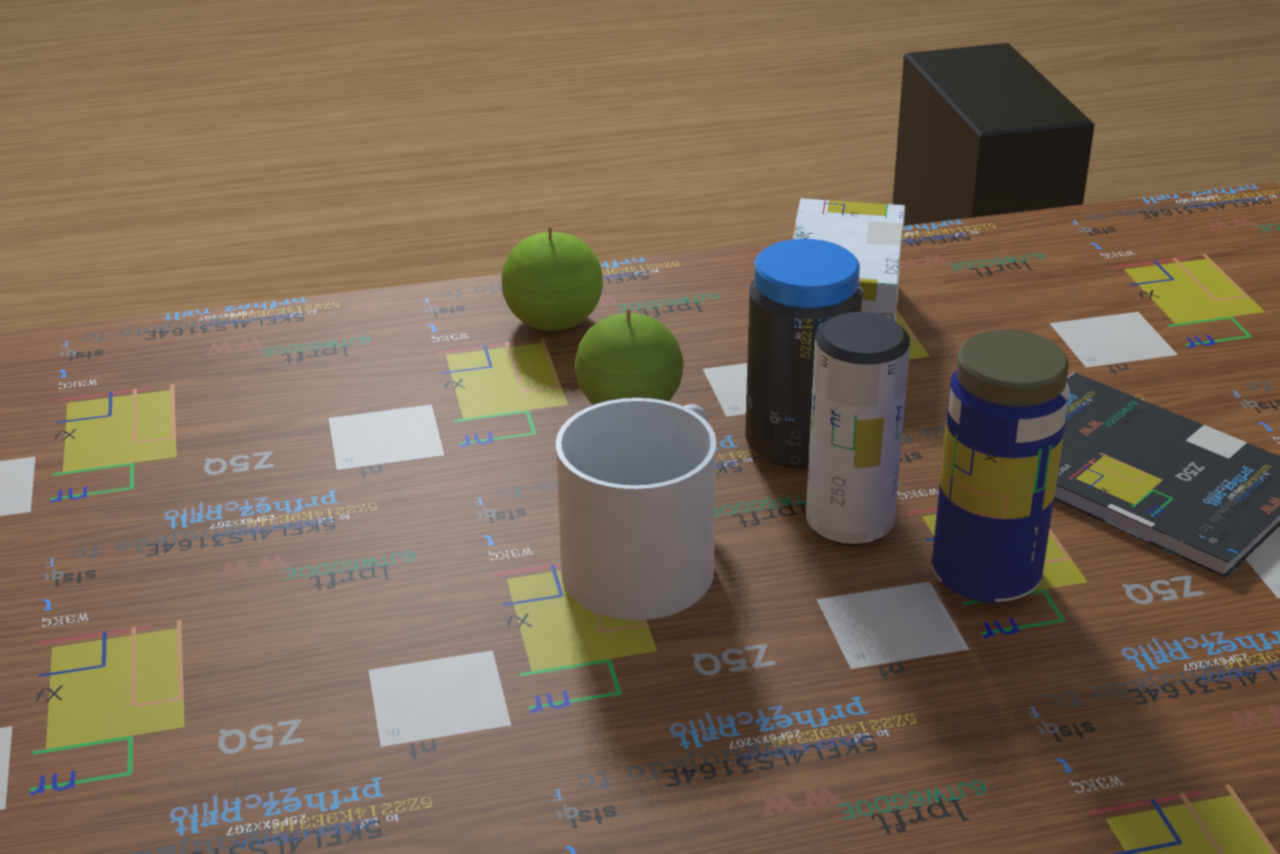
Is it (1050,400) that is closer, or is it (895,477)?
(1050,400)

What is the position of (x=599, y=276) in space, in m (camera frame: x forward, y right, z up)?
(1.252, -0.028, 0.105)

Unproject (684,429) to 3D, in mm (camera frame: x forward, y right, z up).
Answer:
(1026, 25, -1)

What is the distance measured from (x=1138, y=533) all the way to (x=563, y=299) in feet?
1.363

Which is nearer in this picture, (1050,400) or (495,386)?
(1050,400)

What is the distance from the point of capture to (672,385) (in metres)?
1.154

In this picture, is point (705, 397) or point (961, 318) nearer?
point (705, 397)

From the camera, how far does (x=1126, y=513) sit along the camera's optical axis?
3.498 ft

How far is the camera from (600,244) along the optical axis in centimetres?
293.5

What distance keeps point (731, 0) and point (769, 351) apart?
2.904 metres

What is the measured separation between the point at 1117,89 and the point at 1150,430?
8.081ft

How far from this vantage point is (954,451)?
38.33 inches

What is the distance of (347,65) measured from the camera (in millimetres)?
3570

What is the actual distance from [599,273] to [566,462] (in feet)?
0.996

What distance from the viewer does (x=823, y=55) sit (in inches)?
141.43

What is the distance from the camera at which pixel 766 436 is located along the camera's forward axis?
111.8 cm

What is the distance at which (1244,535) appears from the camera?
1047 mm

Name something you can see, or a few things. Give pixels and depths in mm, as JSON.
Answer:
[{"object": "jar", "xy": [1000, 464], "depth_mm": 957}]
